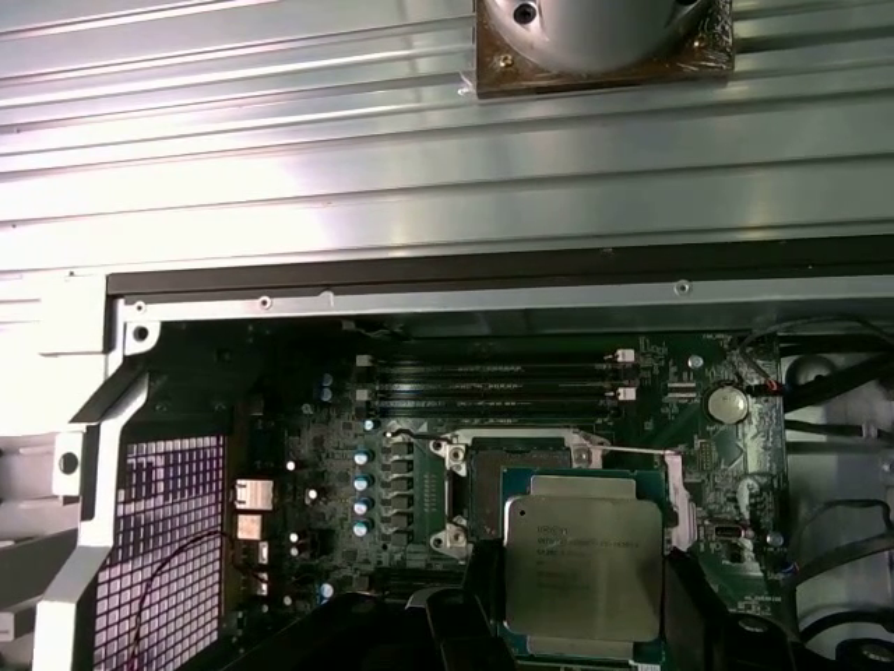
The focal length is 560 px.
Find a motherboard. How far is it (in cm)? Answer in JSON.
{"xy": [401, 453], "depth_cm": 32.3}
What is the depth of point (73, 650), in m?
0.20
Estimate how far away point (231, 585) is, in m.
0.31
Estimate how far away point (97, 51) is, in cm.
43.0
